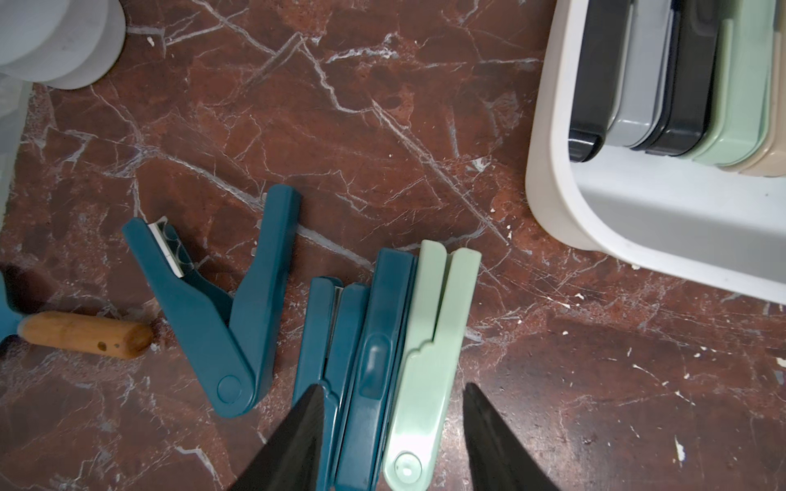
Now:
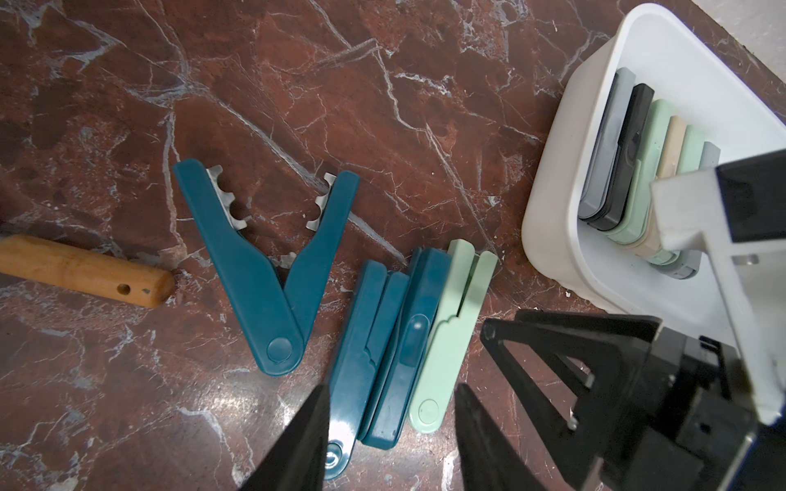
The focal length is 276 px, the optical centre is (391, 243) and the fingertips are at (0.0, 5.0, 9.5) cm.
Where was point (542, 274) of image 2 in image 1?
[574, 247]
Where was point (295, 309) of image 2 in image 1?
[242, 345]
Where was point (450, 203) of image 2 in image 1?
[419, 184]
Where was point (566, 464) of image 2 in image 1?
out of view
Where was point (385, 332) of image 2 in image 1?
[345, 358]
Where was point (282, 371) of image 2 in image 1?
[236, 412]
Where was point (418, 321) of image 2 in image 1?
[376, 342]
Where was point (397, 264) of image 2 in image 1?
[364, 273]
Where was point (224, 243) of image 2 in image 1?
[168, 292]
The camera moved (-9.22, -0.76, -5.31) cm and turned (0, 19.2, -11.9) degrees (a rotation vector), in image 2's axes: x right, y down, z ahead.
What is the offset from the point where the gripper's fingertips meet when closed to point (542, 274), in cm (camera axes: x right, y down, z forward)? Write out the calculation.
Same point in image 1: (574, 247)
Lens distortion: small
With the camera's turn undone = (574, 247) rotated by (0, -19.2, 11.9) degrees = (458, 270)
Parallax in x = 458 - 542 = -84 px
Pixels from centre = 458 - 391 = 67 px
Depth = (focal length * move right - pixels from centre * move ahead) / parallax = (276 * (-9.22) - 67 * (-5.31)) / (-84) = (-2544.72 - (-355.77)) / (-84) = -2188.95 / (-84) = 26.1 cm
Right of the camera ≈ 14.4 cm
Down from the camera ≈ 2.7 cm
From the fingertips = (right, down, depth) - fingertips = (14.4, 2.7, 26.1) - (0.0, 5.0, 9.5) = (14.4, -2.3, 16.6) cm
Is that point where the fingertips would close? no
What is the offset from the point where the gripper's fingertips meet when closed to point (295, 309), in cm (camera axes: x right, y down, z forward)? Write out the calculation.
Same point in image 1: (242, 345)
Lens distortion: small
With the camera's turn undone = (242, 345) rotated by (0, -19.2, 11.9) degrees = (62, 323)
Parallax in x = 62 - 295 = -233 px
Pixels from centre = 62 - 391 = -329 px
Depth = (focal length * move right - pixels from centre * move ahead) / parallax = (276 * (-9.22) - (-329) * (-5.31)) / (-233) = (-2544.72 - 1746.99) / (-233) = -4291.71 / (-233) = 18.4 cm
Right of the camera ≈ -6.4 cm
Down from the camera ≈ 4.1 cm
From the fingertips = (right, down, depth) - fingertips = (-6.4, 4.1, 18.4) - (0.0, 5.0, 9.5) = (-6.4, -0.9, 8.9) cm
Is that point where the fingertips would close? no
